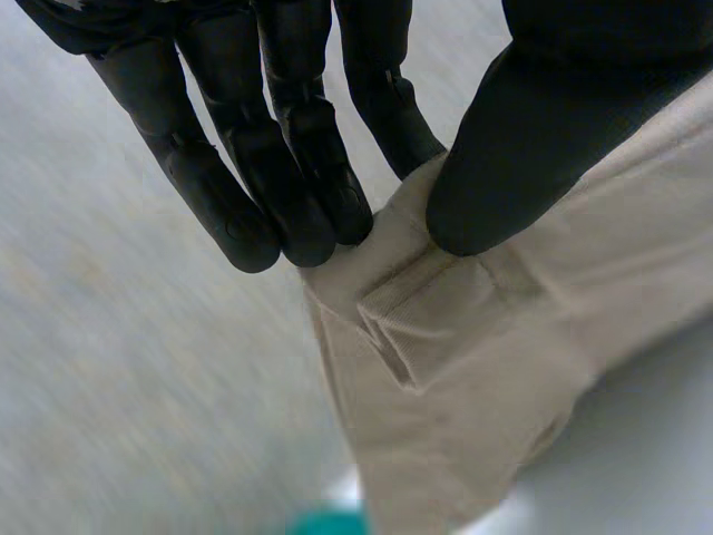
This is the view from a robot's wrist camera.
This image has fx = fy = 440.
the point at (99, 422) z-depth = 20 inches
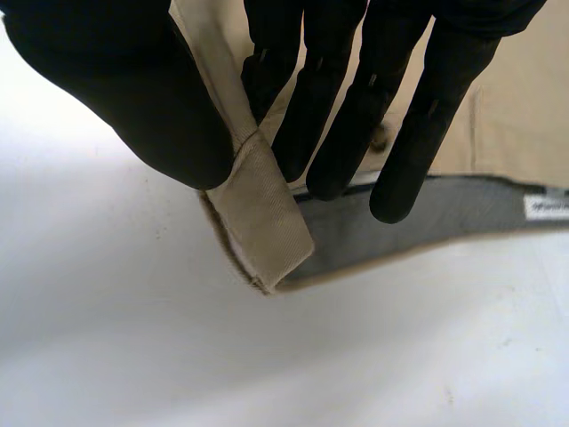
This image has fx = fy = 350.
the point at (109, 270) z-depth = 7 inches
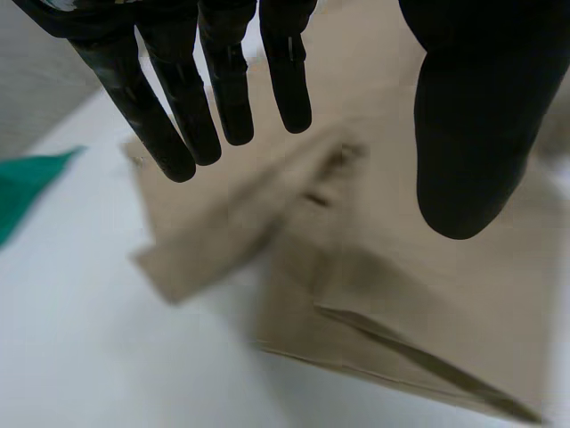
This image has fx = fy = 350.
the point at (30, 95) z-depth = 23 inches
